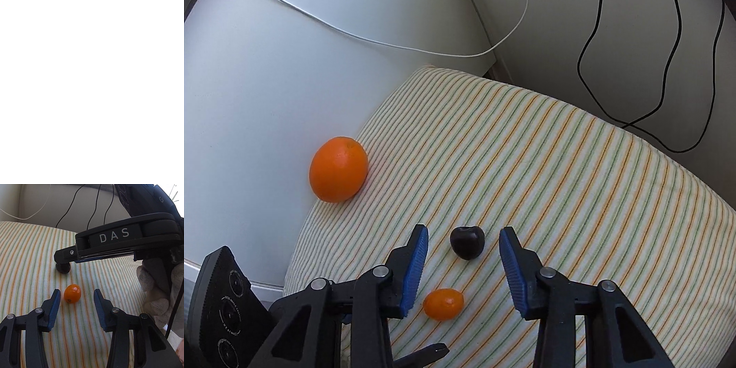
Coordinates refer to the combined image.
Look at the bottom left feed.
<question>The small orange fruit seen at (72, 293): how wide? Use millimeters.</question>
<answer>24</answer>
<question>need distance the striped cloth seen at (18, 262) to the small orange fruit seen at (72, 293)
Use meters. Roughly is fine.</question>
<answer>0.10</answer>
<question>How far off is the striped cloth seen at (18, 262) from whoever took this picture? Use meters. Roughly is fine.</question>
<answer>0.15</answer>
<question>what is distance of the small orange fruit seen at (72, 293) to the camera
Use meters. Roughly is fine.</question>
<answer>0.13</answer>
